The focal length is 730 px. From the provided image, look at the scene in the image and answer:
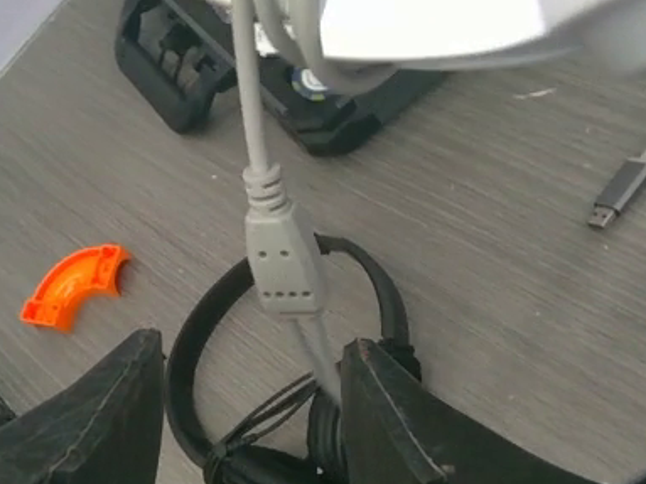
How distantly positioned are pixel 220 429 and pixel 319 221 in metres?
0.147

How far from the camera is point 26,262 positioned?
545 mm

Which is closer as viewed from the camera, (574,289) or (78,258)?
(574,289)

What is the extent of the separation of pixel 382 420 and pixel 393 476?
0.010m

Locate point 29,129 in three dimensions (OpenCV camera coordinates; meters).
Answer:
(-0.251, -0.097, 0.608)

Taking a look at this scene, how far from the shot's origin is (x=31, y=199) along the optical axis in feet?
1.875

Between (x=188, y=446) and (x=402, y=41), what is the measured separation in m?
0.352

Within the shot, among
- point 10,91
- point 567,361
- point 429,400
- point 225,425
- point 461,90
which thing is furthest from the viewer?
point 10,91

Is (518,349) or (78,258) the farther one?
(78,258)

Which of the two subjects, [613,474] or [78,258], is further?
[78,258]

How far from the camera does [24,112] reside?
24.37 inches

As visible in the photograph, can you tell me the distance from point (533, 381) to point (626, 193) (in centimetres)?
11.7

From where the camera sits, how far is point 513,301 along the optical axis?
16.55 inches

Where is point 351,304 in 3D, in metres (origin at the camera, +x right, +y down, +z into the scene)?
(0.017, 0.038, 0.448)

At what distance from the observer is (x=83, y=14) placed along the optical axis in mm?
651

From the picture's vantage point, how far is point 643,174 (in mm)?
419

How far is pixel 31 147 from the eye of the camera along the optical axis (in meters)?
0.598

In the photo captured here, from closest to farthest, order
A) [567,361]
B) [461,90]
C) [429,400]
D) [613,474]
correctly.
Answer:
[429,400], [613,474], [567,361], [461,90]

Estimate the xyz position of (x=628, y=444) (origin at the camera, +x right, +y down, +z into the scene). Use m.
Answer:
(0.151, 0.101, 0.371)

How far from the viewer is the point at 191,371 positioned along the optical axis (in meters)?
0.457

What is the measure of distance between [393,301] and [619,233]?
13.2 centimetres

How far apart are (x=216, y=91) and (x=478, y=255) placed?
21.2 centimetres

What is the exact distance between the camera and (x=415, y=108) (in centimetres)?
49.7
